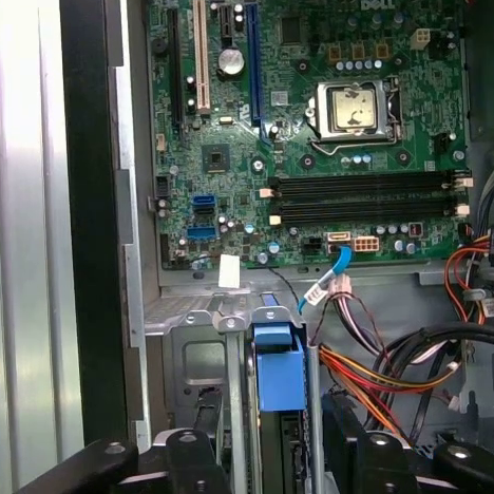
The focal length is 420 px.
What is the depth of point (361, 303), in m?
0.339
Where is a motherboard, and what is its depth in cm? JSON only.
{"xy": [308, 107], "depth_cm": 32.5}
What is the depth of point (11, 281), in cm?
34.7
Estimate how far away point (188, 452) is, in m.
0.102
